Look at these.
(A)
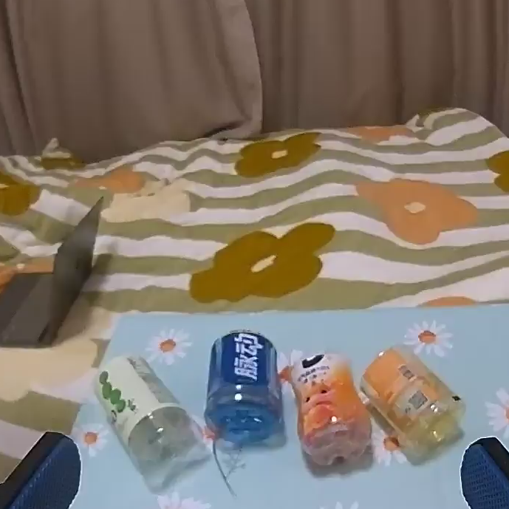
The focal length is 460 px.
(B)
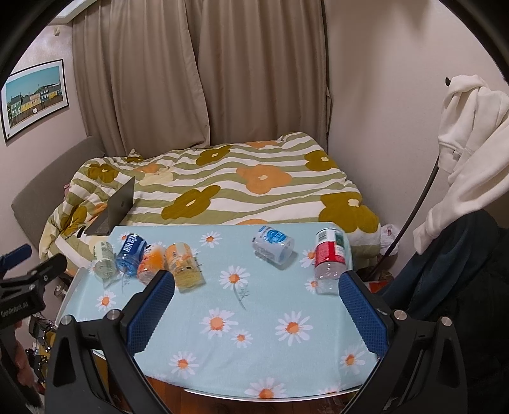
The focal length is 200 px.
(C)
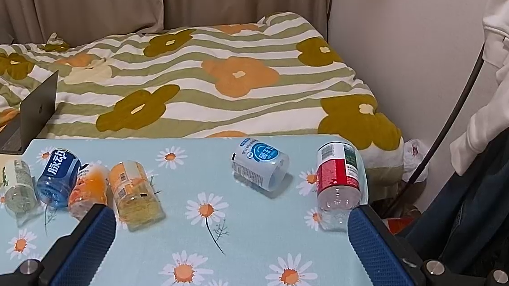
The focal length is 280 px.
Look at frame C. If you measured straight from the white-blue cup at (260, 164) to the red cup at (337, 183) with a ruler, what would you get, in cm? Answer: 11 cm
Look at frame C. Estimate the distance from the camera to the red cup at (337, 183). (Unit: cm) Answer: 35 cm
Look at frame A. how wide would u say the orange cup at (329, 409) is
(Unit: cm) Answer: 6 cm
